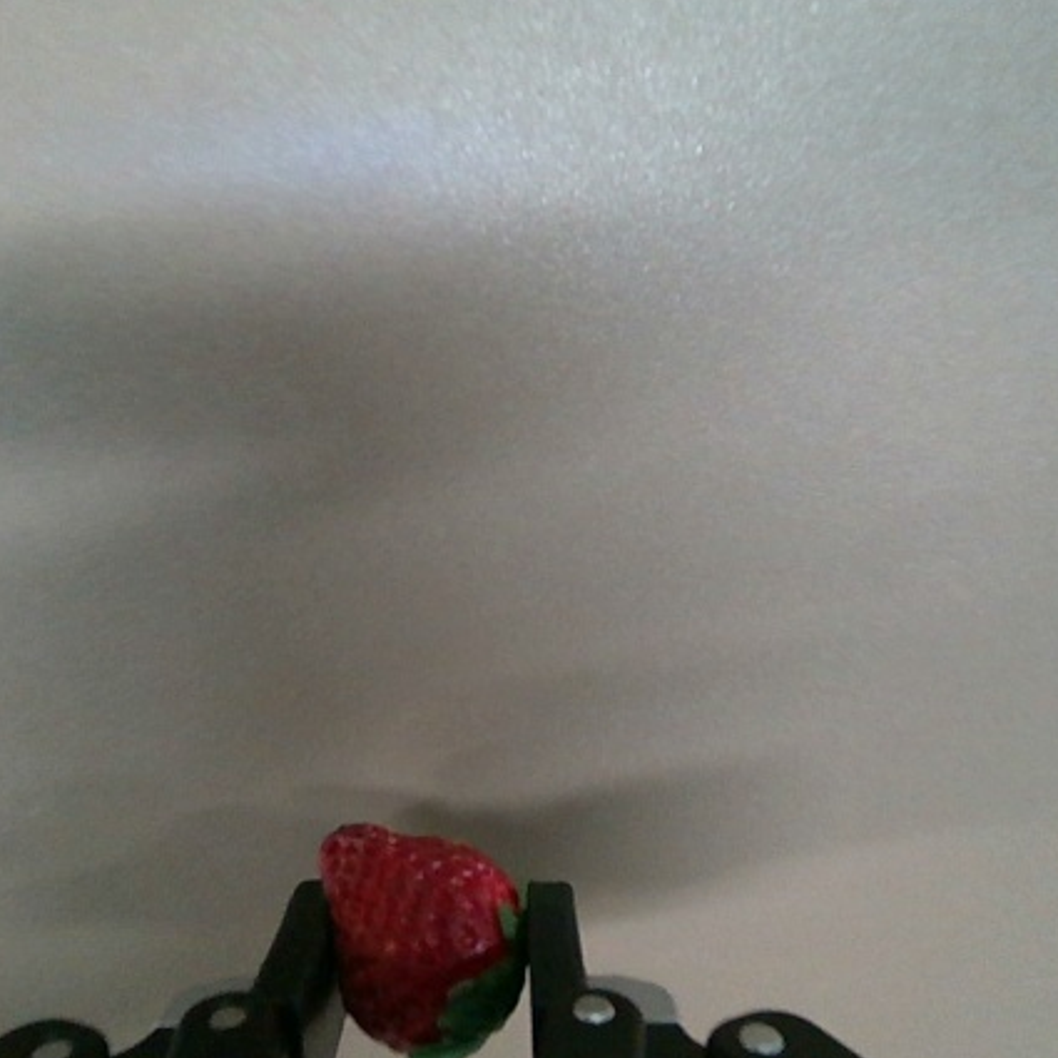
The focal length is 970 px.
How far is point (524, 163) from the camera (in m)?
0.136
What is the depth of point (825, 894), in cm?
18.5
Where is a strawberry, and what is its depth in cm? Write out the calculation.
Location: (424, 904)
Endpoints: (336, 950), (520, 936)
Size in pixels = √((520 − 336)² + (950 − 936)²) = 185 px
True size ≈ 2.6 cm
Distance = focal length × true size ÷ size in pixels = 970 × 2.6 ÷ 185 = 13.6 cm
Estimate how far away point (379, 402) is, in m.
0.146
